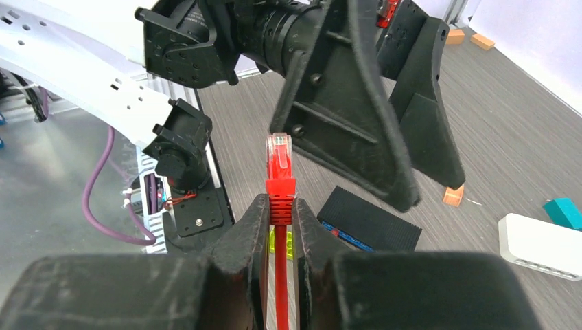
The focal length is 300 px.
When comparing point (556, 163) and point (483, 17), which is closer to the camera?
point (556, 163)

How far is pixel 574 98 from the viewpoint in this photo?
1.981 feet

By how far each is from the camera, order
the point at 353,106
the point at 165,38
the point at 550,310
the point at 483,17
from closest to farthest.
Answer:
1. the point at 353,106
2. the point at 165,38
3. the point at 550,310
4. the point at 483,17

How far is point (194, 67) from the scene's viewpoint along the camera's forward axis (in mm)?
252

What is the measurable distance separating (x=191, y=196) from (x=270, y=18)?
0.324 metres

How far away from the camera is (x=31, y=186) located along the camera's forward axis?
0.494 m

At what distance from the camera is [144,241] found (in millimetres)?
437

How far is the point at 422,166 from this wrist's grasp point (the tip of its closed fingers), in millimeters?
124

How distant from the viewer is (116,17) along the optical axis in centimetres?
23.9

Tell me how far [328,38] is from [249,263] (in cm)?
12.1

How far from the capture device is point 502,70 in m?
0.666

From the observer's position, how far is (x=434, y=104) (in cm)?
20.8

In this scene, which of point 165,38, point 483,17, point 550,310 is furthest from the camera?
point 483,17

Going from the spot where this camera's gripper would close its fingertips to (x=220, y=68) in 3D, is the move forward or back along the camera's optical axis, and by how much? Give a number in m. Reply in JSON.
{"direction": "forward", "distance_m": 0.097}

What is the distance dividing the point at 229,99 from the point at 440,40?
0.467 meters

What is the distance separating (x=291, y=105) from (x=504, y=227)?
0.439 meters

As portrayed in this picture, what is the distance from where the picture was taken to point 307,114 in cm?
16.6

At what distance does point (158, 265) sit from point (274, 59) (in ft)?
0.691

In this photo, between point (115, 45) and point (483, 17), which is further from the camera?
point (483, 17)

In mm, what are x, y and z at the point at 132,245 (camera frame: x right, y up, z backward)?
(-232, -115, -440)

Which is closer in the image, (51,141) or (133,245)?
(133,245)

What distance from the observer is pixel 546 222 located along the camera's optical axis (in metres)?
0.433

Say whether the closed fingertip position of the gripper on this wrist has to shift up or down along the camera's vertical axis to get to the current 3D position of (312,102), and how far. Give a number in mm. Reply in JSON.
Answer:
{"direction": "up", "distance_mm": 55}

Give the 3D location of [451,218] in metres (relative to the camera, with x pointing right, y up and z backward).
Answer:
(0.258, -0.078, -0.464)

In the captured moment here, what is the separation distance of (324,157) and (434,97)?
4.07 inches

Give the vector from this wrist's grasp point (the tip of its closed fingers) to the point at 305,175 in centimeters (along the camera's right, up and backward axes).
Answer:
(3.3, 0.6, -36.0)

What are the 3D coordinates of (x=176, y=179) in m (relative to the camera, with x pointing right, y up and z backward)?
(-0.162, -0.016, -0.431)
